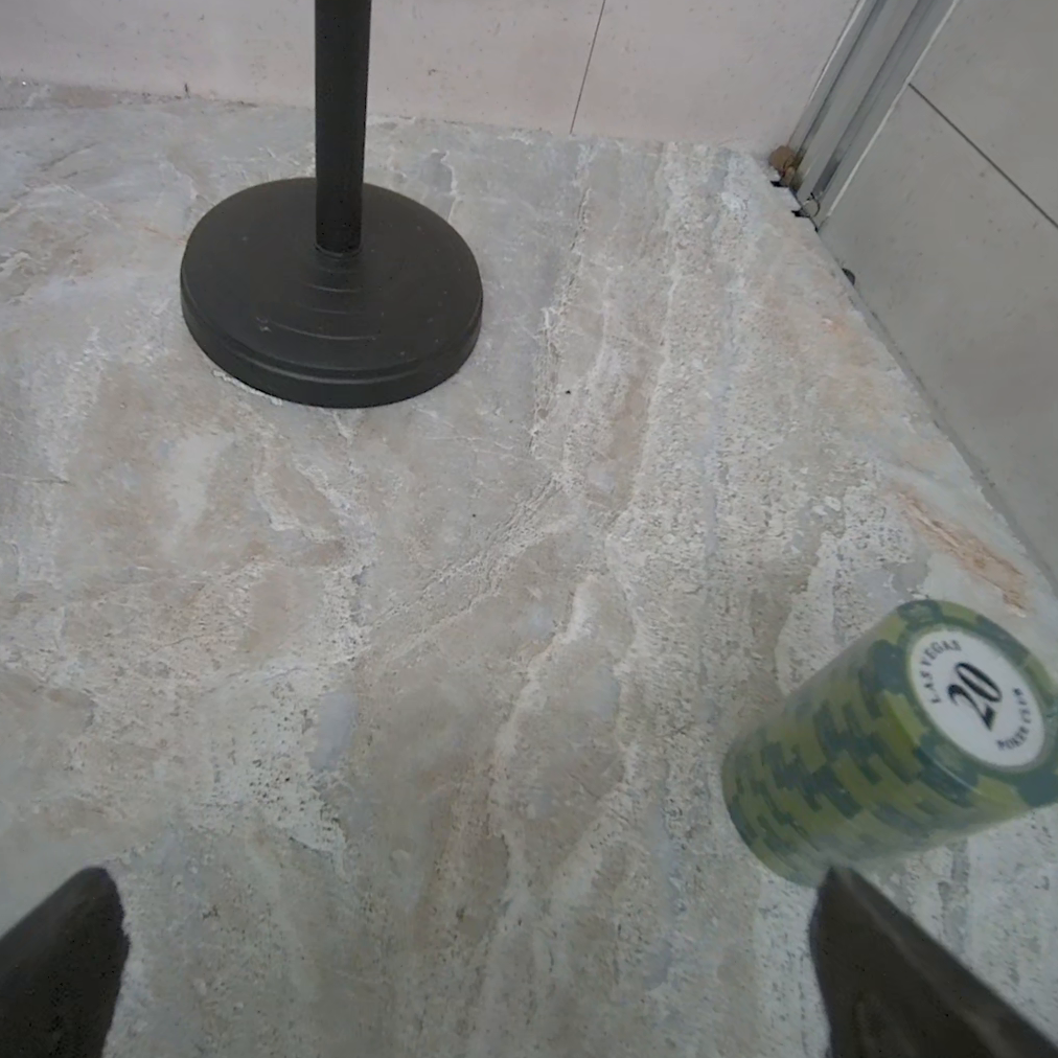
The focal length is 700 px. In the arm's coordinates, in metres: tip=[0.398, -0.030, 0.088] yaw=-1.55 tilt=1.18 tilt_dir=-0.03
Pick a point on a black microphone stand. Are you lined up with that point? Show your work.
Black microphone stand: at (335, 291)
Going straight down, the gripper lands at: (406, 996)
Gap right in the image ≈ -0.040 m
Gap up in the image ≈ 0.193 m
Image right, in the arm's axes = (cos(yaw), sin(yaw)) = (cos(-1.55), sin(-1.55)) = (0.021, -1.000)
Image up, in the arm's axes = (-sin(yaw), cos(yaw)) = (1.000, 0.021)
Move = gap right * image right + gap up * image up = -0.040 * (0.021, -1.000) + 0.193 * (1.000, 0.021) = (0.192, 0.044) m
Target = tip + move = (0.398, -0.030) + (0.192, 0.044) = (0.590, 0.014) m
Distance to move = sqrt(0.192^2 + 0.044^2) = 0.197 m
Lined up (within 0.02 m)? 0.197 >= 0.02, so no
